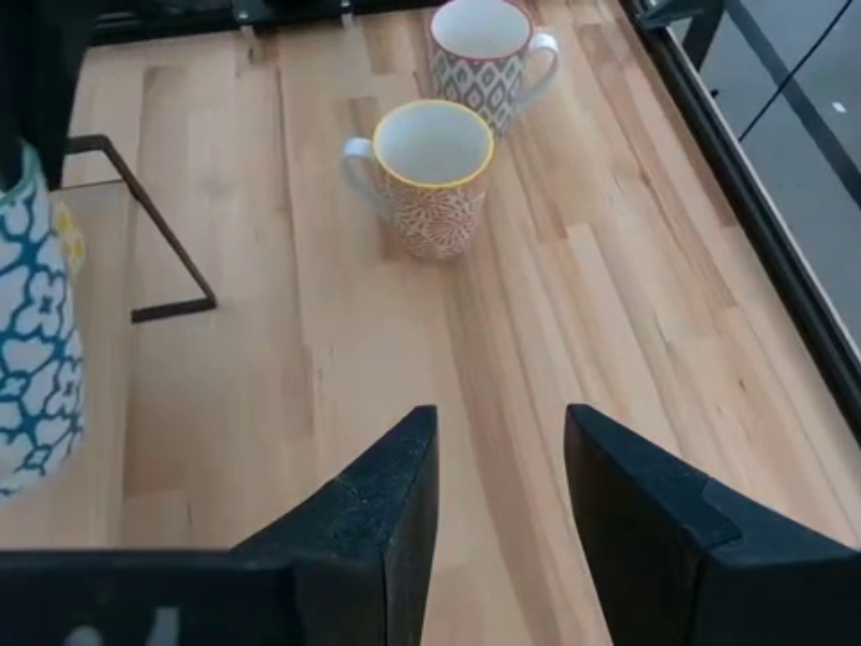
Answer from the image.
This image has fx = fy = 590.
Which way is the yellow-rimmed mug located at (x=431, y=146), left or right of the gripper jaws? left
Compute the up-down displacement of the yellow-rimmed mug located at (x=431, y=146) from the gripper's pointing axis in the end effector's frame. up 3.0 cm
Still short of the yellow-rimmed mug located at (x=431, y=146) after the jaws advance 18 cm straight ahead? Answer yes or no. yes
